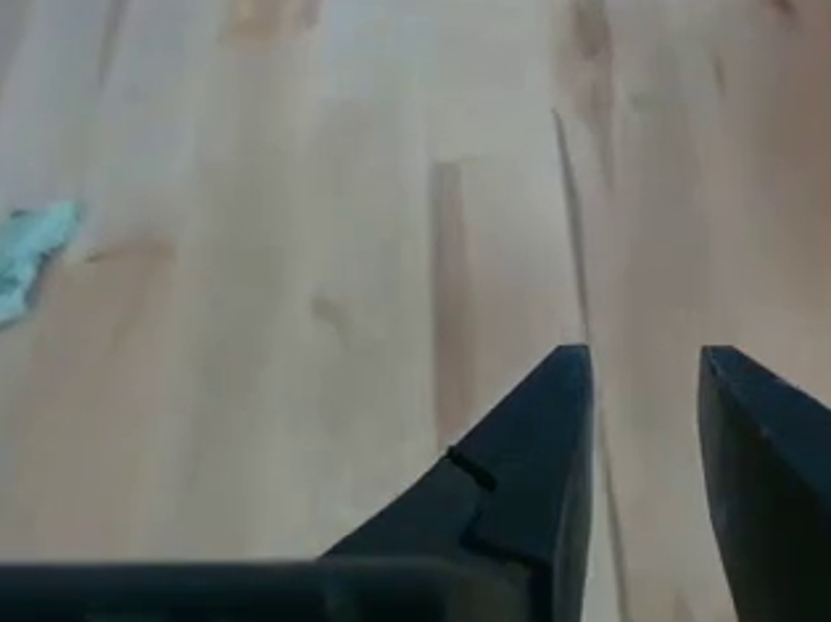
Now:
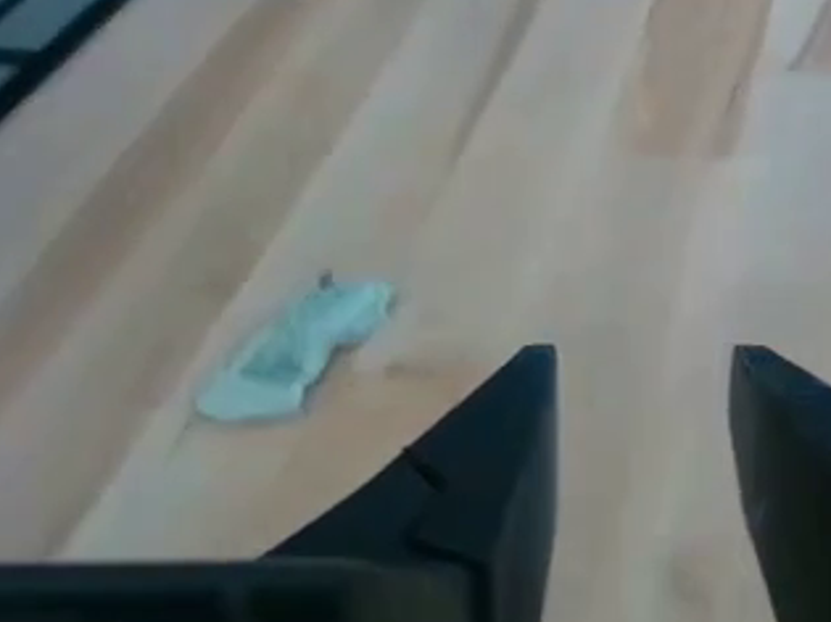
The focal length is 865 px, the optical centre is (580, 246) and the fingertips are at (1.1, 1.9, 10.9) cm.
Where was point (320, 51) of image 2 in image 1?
out of view
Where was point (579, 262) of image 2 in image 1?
[217, 136]
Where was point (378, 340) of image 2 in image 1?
[76, 240]
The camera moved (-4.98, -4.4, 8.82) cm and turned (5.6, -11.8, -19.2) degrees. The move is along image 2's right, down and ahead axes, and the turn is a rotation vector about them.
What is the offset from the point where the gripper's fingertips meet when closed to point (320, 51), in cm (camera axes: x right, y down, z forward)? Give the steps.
Match in image 1: out of view, so can't triangulate
Depth ≈ 32.9 cm
Right of the camera = (x - centre x) × depth / focal length = (320 - 580) × 32.9 / 865 = -9.9 cm
Down from the camera = (y - centre y) × depth / focal length = (51 - 246) × 32.9 / 865 = -7.4 cm
Offset = (right, down, depth) - fingertips = (-9.9, -7.4, 32.9) - (1.1, 1.9, 10.9) = (-11.0, -9.3, 22.0) cm
Would closing now pinch that exact spot? no
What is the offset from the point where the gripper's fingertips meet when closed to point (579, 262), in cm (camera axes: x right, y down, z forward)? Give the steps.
Match in image 1: (217, 136)
Lens distortion: small
Corrected for the turn = (217, 136) rotated by (-5.6, 11.8, 19.2) degrees = (450, 147)
Disparity in x = 450 - 579 = -129 px
Pixels from centre = 450 - 580 = -130 px
Depth = (focal length × move right - pixels from centre × move ahead) / disparity = (865 × (-4.98) - (-130) × 8.82) / (-129) = (-4307.7 - (-1146.6)) / (-129) = -3161.1 / (-129) = 24.5 cm
Right of the camera = (x - centre x) × depth / focal length = (579 - 580) × 24.5 / 865 = 0.0 cm
Down from the camera = (y - centre y) × depth / focal length = (262 - 246) × 24.5 / 865 = 0.5 cm
Offset = (right, down, depth) - fingertips = (0.0, 0.5, 24.5) - (1.1, 1.9, 10.9) = (-1.1, -1.4, 13.6) cm
Would closing now pinch that exact spot? no
